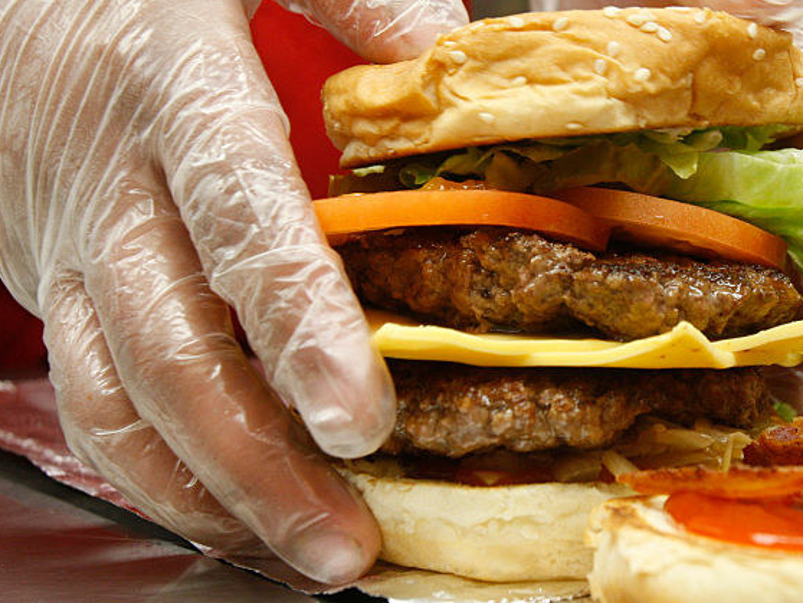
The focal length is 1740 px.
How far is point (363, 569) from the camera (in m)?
0.358
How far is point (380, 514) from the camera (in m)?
0.367
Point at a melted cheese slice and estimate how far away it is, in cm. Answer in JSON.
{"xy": [600, 348], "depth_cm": 35.3}
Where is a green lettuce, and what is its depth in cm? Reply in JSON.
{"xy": [750, 189], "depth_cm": 39.2}
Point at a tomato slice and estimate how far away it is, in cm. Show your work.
Pixel: (459, 213)
Edges: (312, 207), (608, 225)
Apparent span = √((608 − 312)² + (225 − 207)²) = 297 px
Physical span ≈ 6.2 cm
Distance from the camera = focal length × physical span / apparent span = 1740 × 6.2 / 297 = 36.3 cm
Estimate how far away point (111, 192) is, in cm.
37.7
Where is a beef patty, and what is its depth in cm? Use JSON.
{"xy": [560, 287], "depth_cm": 36.0}
